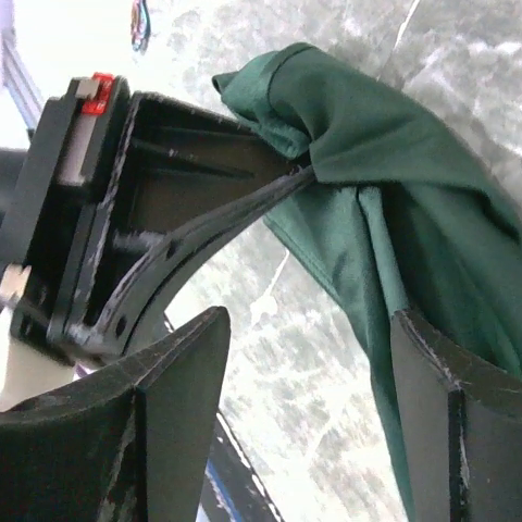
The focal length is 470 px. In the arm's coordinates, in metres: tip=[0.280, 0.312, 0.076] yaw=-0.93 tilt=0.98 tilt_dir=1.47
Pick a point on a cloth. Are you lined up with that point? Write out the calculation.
Cloth: pixel (401, 231)
Spot straight below the gripper: (406, 284)
Gap right in the image ~ -0.008 m
Gap up in the image ~ 0.018 m
Image right, in the arm's axes = (cos(yaw), sin(yaw)) = (cos(-0.93), sin(-0.93)) = (0.598, -0.802)
Image up, in the arm's axes = (-sin(yaw), cos(yaw)) = (0.802, 0.598)
Move = gap right * image right + gap up * image up = -0.008 * (0.598, -0.802) + 0.018 * (0.802, 0.598) = (0.010, 0.017) m
Target = tip + move = (0.280, 0.312) + (0.010, 0.017) = (0.290, 0.329) m
Length of the move = sqrt(0.010**2 + 0.017**2) = 0.01972 m
Lined up (within 0.02 m)? 0.01972 < 0.02, so yes
